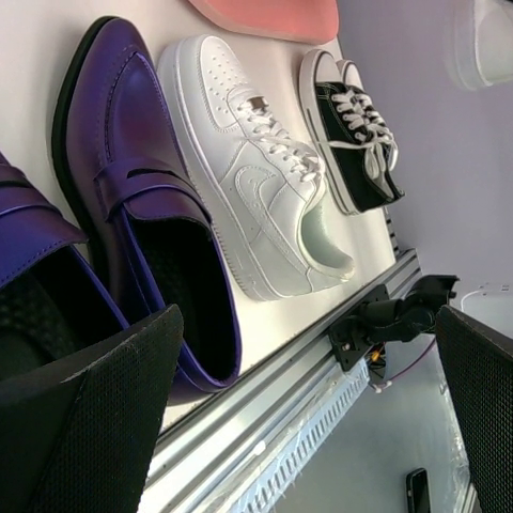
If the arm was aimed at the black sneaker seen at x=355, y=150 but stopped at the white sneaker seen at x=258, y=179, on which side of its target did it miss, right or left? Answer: left
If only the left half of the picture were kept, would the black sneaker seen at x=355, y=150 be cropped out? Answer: yes
